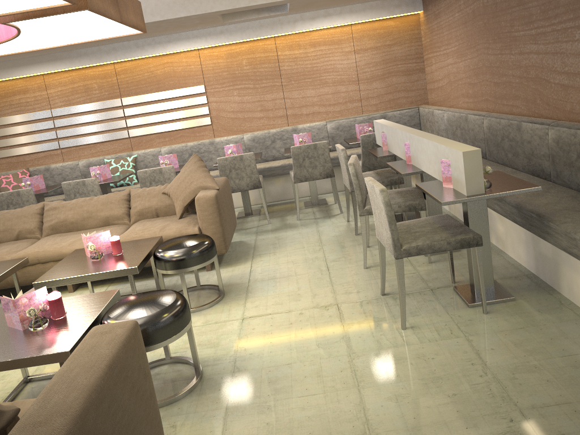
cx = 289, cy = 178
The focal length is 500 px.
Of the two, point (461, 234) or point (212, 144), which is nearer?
point (461, 234)

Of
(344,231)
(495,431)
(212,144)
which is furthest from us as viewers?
(212,144)

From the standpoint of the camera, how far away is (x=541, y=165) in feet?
11.1

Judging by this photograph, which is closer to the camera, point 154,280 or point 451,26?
point 154,280

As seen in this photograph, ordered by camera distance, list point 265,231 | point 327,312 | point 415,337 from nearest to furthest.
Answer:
point 415,337 < point 327,312 < point 265,231

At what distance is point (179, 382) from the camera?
2.48m

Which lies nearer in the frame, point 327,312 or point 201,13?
point 327,312

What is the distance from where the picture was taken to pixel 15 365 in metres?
2.10

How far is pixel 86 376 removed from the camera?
143cm

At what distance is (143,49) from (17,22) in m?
3.46

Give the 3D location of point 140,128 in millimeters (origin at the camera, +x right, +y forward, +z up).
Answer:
(-1915, 6400, 637)

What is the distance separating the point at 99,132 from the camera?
21.1 feet

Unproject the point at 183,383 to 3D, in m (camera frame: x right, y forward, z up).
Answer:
(-0.53, 2.47, -1.01)

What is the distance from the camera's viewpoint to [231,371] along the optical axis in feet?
8.21

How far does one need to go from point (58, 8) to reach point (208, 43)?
3.54 metres

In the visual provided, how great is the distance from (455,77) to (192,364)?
13.3 ft

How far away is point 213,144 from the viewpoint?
6292 millimetres

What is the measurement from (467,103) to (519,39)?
1.32 metres

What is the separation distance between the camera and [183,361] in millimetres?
2658

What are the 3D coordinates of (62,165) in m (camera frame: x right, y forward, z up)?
(-2.87, 6.31, 0.16)

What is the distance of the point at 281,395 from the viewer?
2249 millimetres

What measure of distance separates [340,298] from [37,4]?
232 centimetres

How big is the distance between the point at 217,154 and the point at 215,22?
1.60 meters
